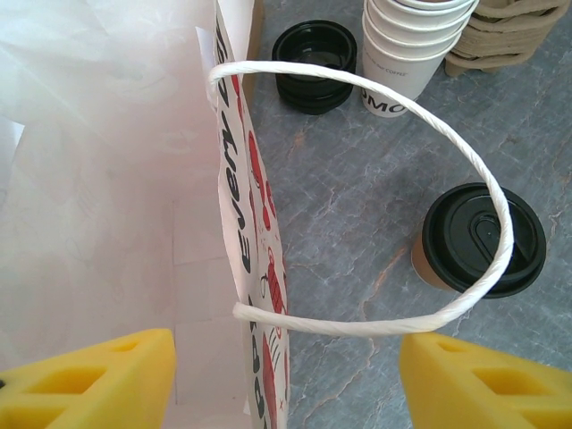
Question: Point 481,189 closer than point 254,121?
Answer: Yes

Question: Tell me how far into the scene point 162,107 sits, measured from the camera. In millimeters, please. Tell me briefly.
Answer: From the viewpoint of this photo, point 162,107 is 225 mm away.

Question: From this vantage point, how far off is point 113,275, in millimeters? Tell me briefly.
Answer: Point 113,275 sits 255 mm from the camera.

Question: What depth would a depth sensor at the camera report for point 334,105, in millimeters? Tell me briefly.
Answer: In this image, the depth of point 334,105 is roughly 391 mm.

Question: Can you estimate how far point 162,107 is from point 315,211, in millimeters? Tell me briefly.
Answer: Point 162,107 lies at a distance from point 315,211 of about 202 mm.

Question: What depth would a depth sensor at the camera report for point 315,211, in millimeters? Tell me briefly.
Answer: The distance from the camera to point 315,211 is 380 mm.

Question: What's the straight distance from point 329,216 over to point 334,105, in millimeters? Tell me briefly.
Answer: A string stretched from point 329,216 to point 334,105 would measure 124 mm.

